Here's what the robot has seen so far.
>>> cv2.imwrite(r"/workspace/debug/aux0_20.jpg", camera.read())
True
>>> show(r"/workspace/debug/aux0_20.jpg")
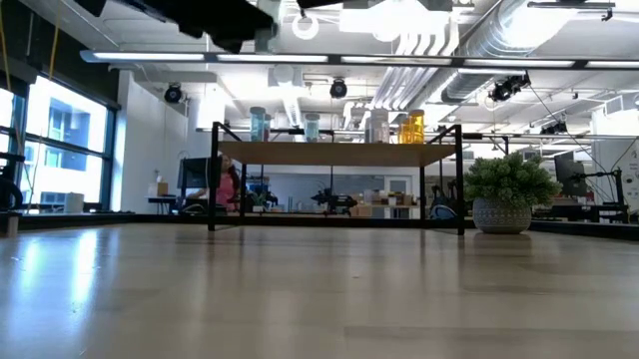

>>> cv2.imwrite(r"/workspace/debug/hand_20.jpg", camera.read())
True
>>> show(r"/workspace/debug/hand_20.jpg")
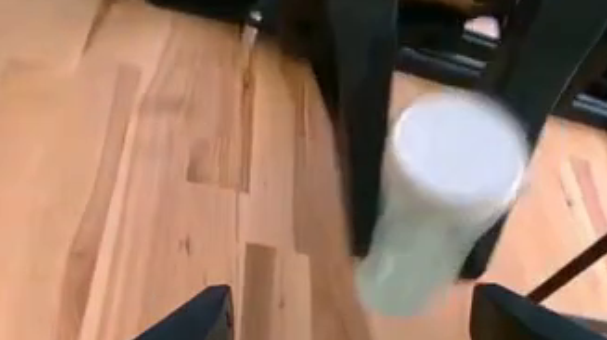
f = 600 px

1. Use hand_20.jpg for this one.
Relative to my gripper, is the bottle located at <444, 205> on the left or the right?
right
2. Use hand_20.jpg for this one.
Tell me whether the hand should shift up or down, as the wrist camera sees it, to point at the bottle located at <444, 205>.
up
